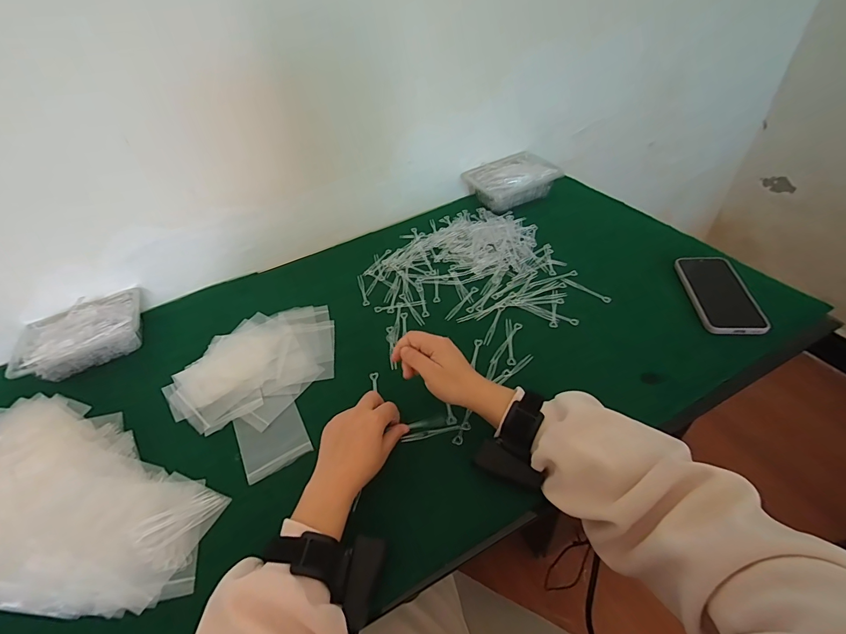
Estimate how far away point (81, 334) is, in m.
0.625
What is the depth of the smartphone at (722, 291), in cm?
59.4
